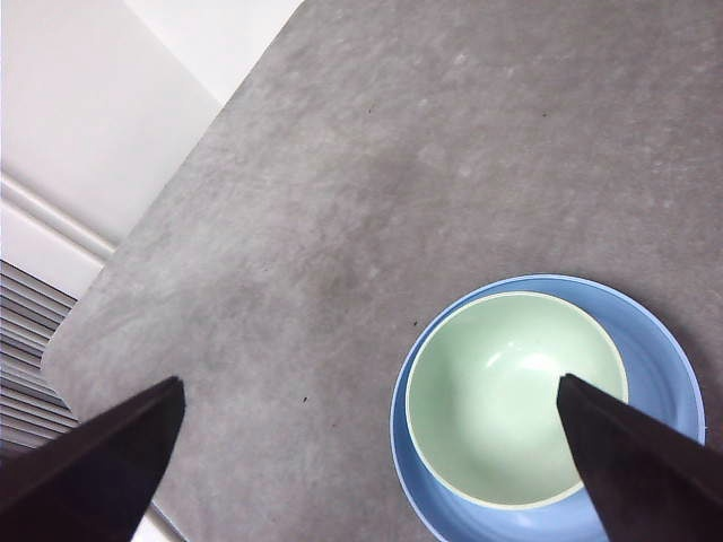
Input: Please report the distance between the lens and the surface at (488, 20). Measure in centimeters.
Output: About 61.9 cm.
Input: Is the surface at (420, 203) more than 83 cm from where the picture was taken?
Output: No.
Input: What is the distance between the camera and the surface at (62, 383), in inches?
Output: About 26.3 in.
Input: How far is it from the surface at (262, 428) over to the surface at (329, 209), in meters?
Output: About 0.250 m.
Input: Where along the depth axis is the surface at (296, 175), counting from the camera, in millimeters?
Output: About 654 mm.
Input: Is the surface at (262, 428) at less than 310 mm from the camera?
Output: No.
